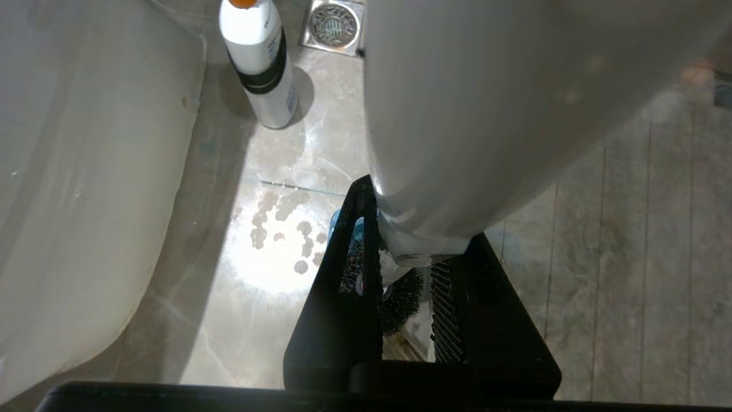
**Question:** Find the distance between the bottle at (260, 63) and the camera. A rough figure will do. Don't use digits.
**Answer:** thirty-nine centimetres

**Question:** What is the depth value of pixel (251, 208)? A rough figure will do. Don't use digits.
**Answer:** fifty-six centimetres

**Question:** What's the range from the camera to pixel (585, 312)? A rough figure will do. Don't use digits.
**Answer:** fifty-eight centimetres

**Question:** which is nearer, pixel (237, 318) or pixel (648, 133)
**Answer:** pixel (237, 318)

